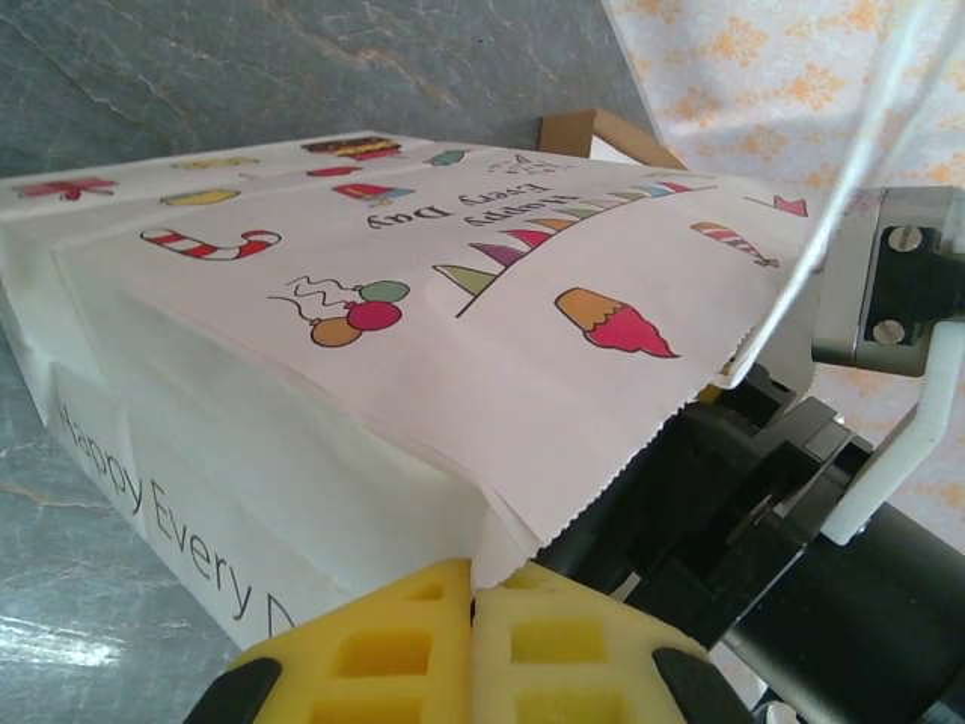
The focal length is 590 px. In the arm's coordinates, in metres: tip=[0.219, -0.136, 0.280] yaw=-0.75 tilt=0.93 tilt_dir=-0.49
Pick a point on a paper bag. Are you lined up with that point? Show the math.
Paper bag: pixel (302, 408)
Spot straight below the gripper: (352, 522)
Offset right in the image ≈ -0.001 m
Offset up in the image ≈ 0.022 m
Image right, in the arm's axes = (cos(yaw), sin(yaw)) = (cos(-0.75), sin(-0.75)) = (0.732, -0.682)
Image up, in the arm's axes = (-sin(yaw), cos(yaw)) = (0.682, 0.732)
Move = offset right × image right + offset up × image up = -0.001 × (0.732, -0.682) + 0.022 × (0.682, 0.732) = (0.014, 0.017) m
Goal = tip + move = (0.219, -0.136) + (0.014, 0.017) = (0.233, -0.119) m
Length of the move = √(0.014² + 0.017²) = 0.022 m
Lined up (within 0.02 m)? 0.022 ≥ 0.02, so no
